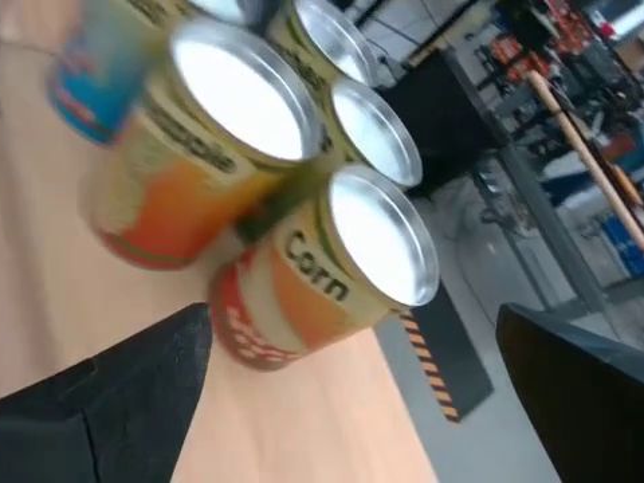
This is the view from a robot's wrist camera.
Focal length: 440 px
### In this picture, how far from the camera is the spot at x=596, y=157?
2.19 m

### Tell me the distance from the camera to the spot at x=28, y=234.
0.19 m

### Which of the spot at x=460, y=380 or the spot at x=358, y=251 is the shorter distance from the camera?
The spot at x=358, y=251

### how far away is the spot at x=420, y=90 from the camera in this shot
2.20 m

